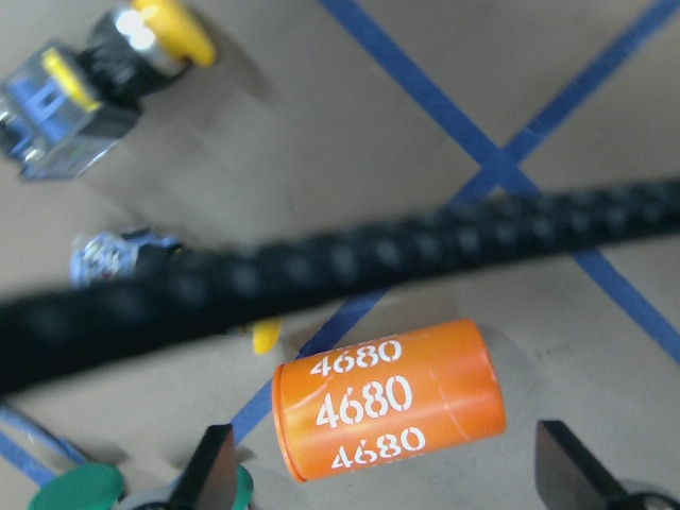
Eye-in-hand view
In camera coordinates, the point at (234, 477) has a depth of 0.15 meters.
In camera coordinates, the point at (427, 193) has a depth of 0.20 meters.
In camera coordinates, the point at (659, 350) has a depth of 0.22 meters.
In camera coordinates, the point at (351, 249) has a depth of 0.21 meters.
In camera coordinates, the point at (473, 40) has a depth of 0.19 meters.
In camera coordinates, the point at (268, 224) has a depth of 0.21 meters.
